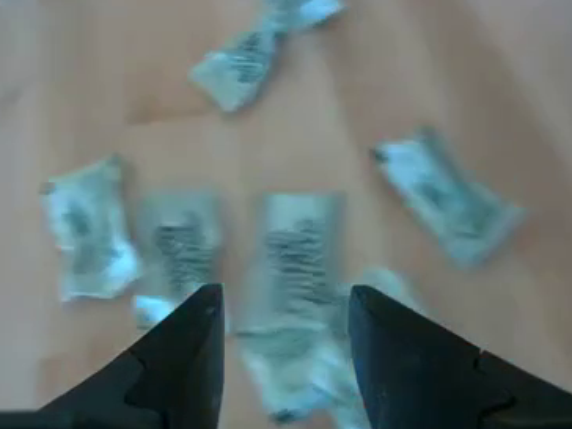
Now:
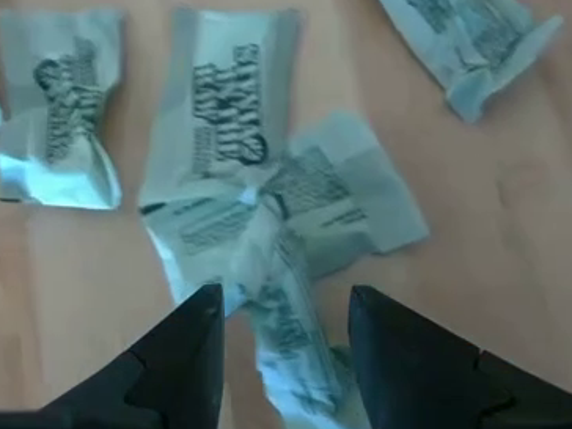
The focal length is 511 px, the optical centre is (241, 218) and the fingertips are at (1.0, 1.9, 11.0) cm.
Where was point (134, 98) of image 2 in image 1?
[231, 255]
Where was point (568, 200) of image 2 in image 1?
[537, 327]
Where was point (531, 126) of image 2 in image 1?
[507, 276]
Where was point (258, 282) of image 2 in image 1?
[330, 387]
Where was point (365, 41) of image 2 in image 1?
[389, 215]
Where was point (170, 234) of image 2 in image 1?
[262, 353]
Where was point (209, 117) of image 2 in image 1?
[285, 268]
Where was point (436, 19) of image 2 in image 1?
[437, 202]
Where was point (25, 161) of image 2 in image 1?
[153, 298]
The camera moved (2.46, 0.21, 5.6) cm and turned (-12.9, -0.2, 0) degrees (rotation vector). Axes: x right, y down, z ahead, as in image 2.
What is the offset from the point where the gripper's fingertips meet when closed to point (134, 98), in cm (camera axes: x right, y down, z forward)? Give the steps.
In image 1: (231, 255)
Lens distortion: small
Corrected for the turn = (231, 255) rotated by (12.9, 0.2, 0) degrees = (233, 139)
Parallax in x = 233 − 134 = 99 px
Pixels from centre = 233 − 241 = -8 px
Depth = (focal length × move right − pixels from centre × move ahead) / parallax = (511 × 2.46 − (-8) × 5.6) / 99 = (1257.06 − (-44.8)) / 99 = 1301.86 / 99 = 13.2 cm
Right of the camera = (x − centre x) × depth / focal length = (134 − 241) × 13.2 / 511 = -2.8 cm
Down from the camera = (y − centre y) × depth / focal length = (98 − 218) × 13.2 / 511 = -3.1 cm
Offset = (right, down, depth) − fingertips = (-2.8, -3.1, 13.2) − (1.0, 1.9, 11.0) = (-3.8, -5.0, 2.2) cm
Would closing now pinch that exact spot? no
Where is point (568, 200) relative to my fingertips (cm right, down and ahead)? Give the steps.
In image 1: (537, 327)
Lens distortion: small
Corrected for the turn = (537, 327) rotated by (12.9, 0.2, 0) degrees = (533, 210)
Parallax in x = 533 − 568 = -35 px
Pixels from centre = 533 − 241 = 292 px
Depth = (focal length × move right − pixels from centre × move ahead) / parallax = (511 × 2.46 − 292 × 5.6) / (-35) = (1257.06 − 1635.2) / (-35) = -378.14 / (-35) = 10.8 cm
Right of the camera = (x − centre x) × depth / focal length = (568 − 241) × 10.8 / 511 = 6.9 cm
Down from the camera = (y − centre y) × depth / focal length = (200 − 218) × 10.8 / 511 = -0.4 cm
Offset = (right, down, depth) − fingertips = (6.9, -0.4, 10.8) − (1.0, 1.9, 11.0) = (5.9, -2.3, -0.2) cm
Would closing now pinch that exact spot? no
